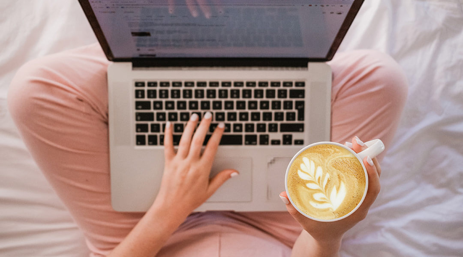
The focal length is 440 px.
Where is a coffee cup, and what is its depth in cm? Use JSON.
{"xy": [329, 180], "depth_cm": 51.1}
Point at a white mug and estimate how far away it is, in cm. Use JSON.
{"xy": [359, 156], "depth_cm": 50.9}
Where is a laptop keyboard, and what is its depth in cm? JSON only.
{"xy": [225, 106], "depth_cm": 68.3}
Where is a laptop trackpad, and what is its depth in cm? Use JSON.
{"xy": [235, 182], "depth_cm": 70.4}
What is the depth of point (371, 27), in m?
0.808
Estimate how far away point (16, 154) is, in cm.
79.9
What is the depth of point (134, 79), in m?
0.675
